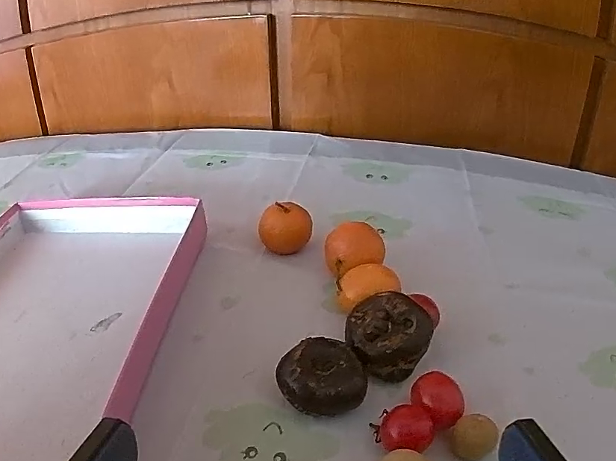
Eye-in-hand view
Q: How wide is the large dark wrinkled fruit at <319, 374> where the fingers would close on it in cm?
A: 4.2 cm
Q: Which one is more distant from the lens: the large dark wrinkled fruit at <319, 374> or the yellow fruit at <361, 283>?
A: The yellow fruit
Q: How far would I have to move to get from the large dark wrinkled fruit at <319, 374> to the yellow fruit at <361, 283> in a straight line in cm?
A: 7.5 cm
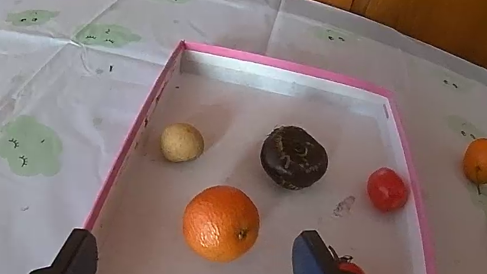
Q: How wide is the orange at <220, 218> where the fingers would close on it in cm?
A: 3.8 cm
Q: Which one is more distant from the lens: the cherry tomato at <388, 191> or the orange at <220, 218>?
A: The cherry tomato
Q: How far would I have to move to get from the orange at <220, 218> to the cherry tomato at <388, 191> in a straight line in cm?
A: 12.3 cm
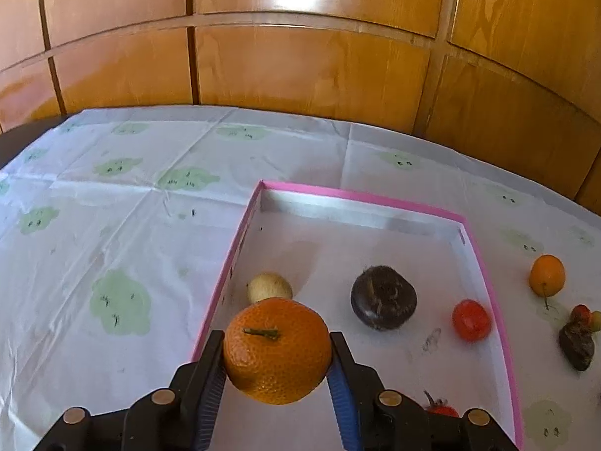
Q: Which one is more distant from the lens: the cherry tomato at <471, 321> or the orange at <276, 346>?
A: The cherry tomato
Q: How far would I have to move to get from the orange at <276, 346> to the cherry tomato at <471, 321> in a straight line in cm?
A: 15.7 cm
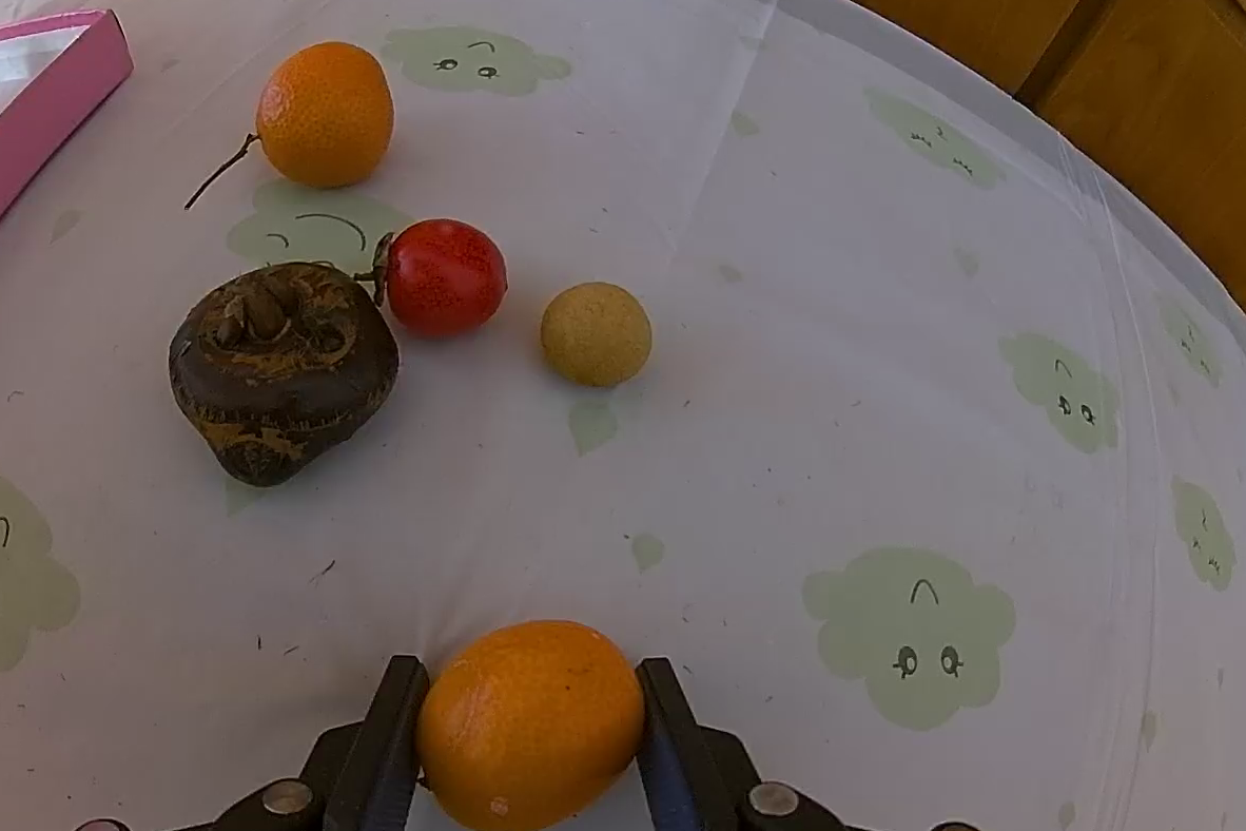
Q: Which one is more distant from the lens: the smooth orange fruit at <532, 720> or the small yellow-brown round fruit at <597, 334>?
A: The small yellow-brown round fruit
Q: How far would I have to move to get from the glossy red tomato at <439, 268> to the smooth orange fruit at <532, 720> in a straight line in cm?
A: 9.5 cm
